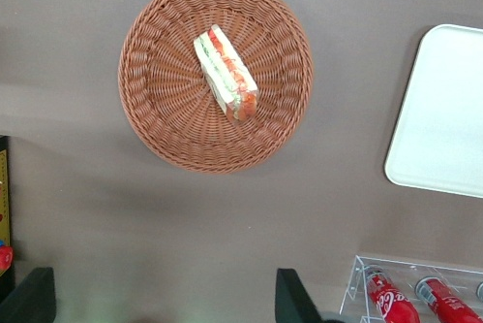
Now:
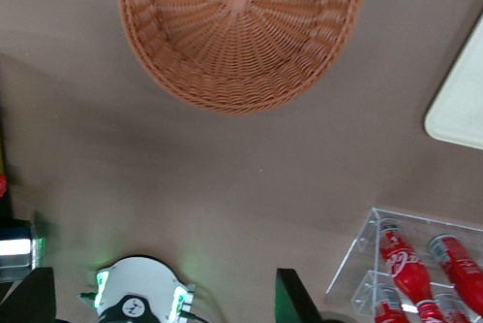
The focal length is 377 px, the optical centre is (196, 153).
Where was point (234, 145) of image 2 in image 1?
[223, 205]
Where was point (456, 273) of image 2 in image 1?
[444, 311]
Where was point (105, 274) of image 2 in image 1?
out of view
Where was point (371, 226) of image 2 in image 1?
[357, 273]
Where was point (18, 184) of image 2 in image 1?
[23, 259]
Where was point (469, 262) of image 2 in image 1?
[453, 299]
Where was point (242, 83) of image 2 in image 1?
[225, 148]
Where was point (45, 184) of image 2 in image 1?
[48, 257]
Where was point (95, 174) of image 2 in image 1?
[96, 243]
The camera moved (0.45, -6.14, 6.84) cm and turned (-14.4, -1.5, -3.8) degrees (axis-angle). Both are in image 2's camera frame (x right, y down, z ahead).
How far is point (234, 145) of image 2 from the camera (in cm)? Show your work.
Same point in image 1: (223, 205)
Lens distortion: small
With the camera's turn undone = (223, 205) rotated by (14.4, 1.5, 3.8) degrees = (233, 112)
Parallax in y = 112 - 145 = -33 px
Pixels from centre = 112 - 153 = -41 px
Depth = (focal length * move down - pixels from centre * move ahead) / parallax = (377 * (-6.14) - (-41) * 6.84) / (-33) = (-2314.78 - (-280.44)) / (-33) = -2034.34 / (-33) = 61.6 cm
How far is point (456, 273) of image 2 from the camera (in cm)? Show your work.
Same point in image 1: (444, 311)
Lens distortion: small
With the camera's turn undone = (444, 311) rotated by (14.4, 1.5, 3.8) degrees = (432, 225)
Parallax in y = 225 - 273 = -48 px
Pixels from centre = 225 - 153 = 72 px
Depth = (focal length * move down - pixels from centre * move ahead) / parallax = (377 * (-6.14) - 72 * 6.84) / (-48) = (-2314.78 - 492.48) / (-48) = -2807.26 / (-48) = 58.5 cm
